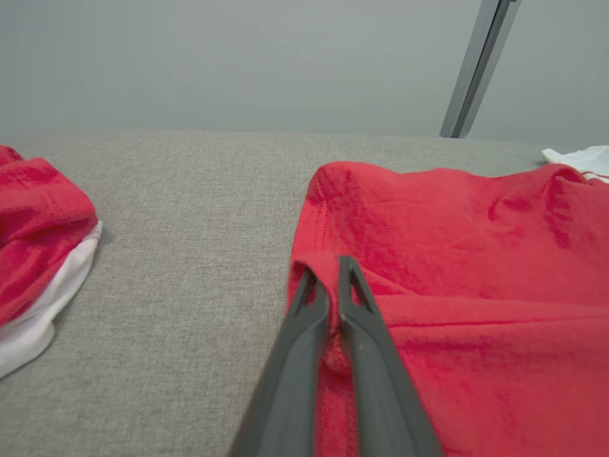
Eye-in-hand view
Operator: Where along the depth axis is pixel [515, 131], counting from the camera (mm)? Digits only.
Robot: 593
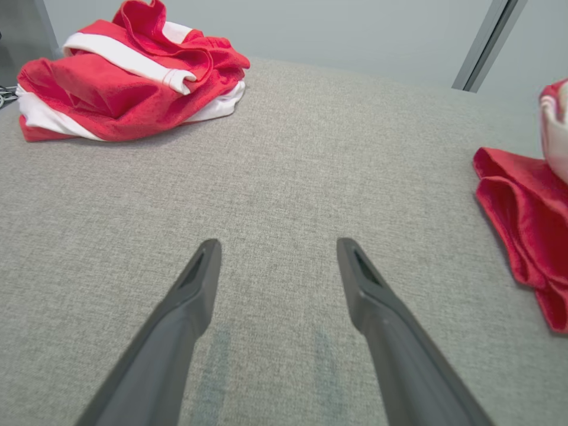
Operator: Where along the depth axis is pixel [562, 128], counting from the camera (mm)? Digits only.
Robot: 165
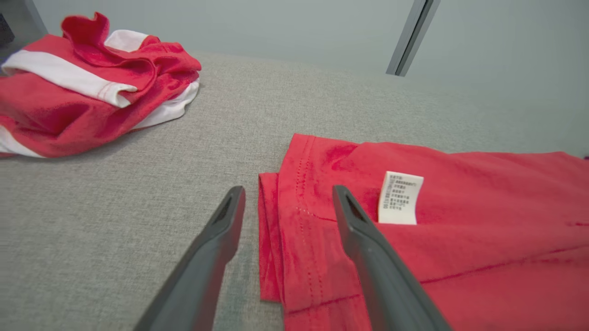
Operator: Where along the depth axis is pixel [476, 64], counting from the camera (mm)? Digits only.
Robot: 630
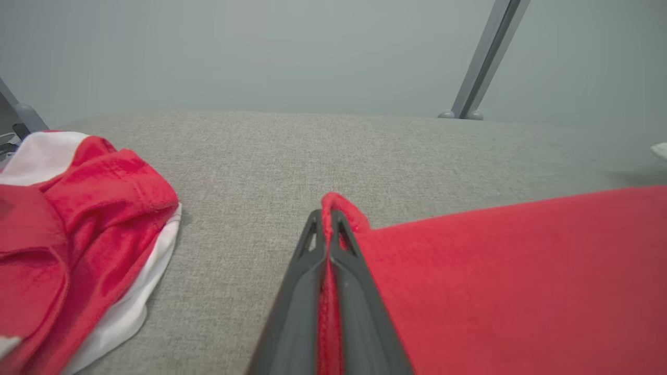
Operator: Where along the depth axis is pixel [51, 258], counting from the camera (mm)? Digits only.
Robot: 101
